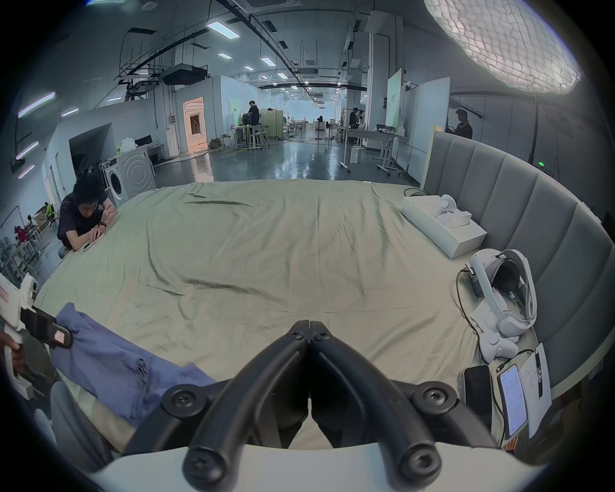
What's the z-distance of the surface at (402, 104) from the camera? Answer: 8.4 ft
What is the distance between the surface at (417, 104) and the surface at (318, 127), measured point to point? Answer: 12.5 ft
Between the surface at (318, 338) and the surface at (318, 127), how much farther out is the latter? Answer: 17.3 ft
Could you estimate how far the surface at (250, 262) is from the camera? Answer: 1.4 ft
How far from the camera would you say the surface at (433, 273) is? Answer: 1.3 ft
